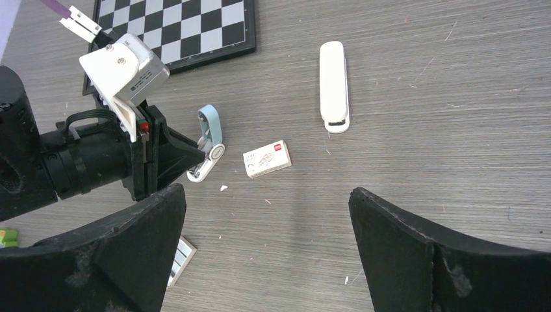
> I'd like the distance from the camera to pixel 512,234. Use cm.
26 cm.
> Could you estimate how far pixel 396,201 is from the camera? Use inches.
12 in.
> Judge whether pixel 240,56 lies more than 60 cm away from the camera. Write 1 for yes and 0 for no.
0
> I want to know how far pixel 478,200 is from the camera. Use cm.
28 cm.
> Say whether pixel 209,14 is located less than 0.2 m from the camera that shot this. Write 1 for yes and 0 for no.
0
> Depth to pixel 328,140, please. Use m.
0.34 m.
